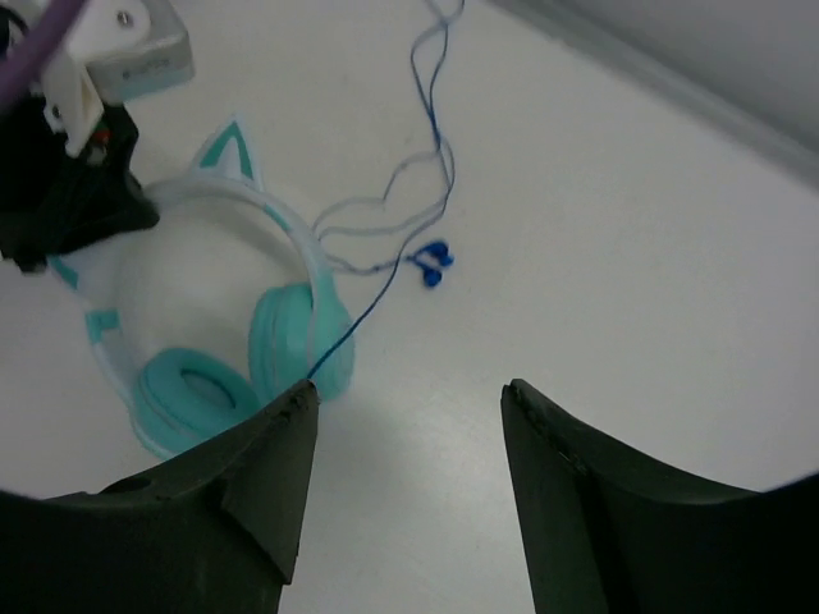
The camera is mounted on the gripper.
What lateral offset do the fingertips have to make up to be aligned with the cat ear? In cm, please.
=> 11.8 cm to the left
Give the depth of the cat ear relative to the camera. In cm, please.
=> 32.0 cm
